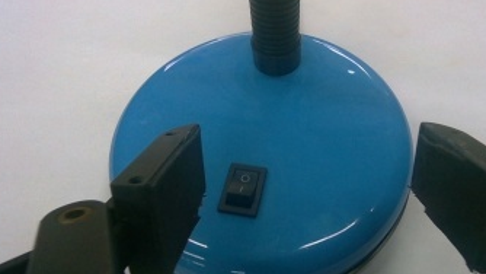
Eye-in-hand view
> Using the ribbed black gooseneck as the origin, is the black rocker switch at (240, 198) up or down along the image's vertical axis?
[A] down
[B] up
[A] down
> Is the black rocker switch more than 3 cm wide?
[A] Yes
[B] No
[B] No
